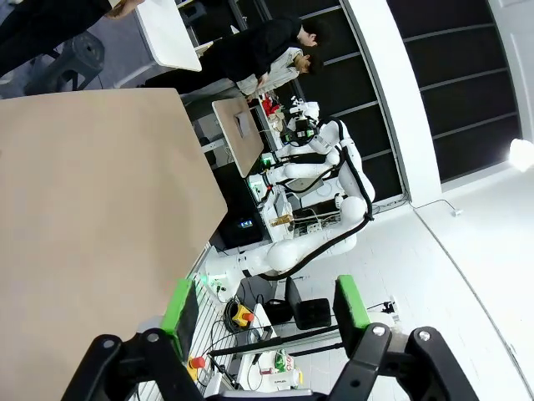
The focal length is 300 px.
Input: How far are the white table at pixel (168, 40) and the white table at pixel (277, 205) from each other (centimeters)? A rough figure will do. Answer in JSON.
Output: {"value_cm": 169}
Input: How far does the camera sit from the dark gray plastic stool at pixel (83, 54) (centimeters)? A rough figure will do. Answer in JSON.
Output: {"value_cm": 120}
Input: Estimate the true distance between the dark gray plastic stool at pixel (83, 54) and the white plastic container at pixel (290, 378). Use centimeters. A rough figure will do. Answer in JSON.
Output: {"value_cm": 192}
